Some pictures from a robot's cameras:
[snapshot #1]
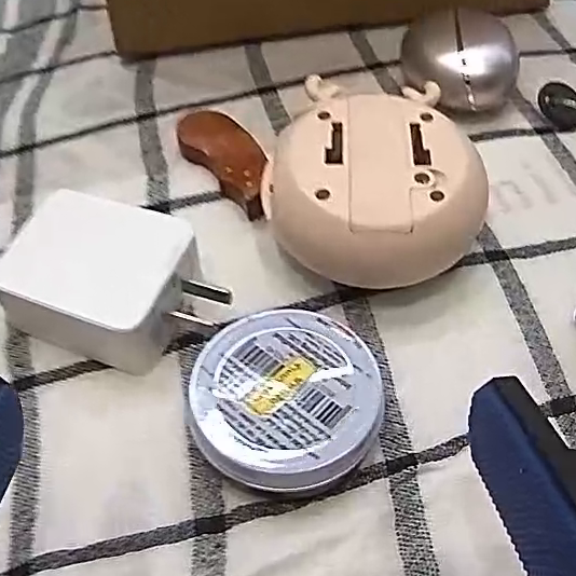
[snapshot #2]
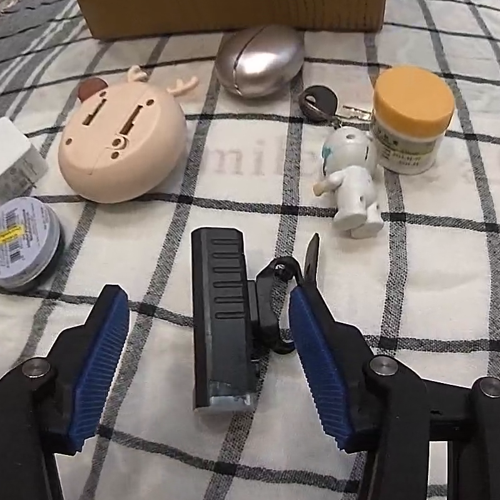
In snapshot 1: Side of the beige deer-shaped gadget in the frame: right.
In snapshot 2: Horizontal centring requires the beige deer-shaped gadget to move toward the right.
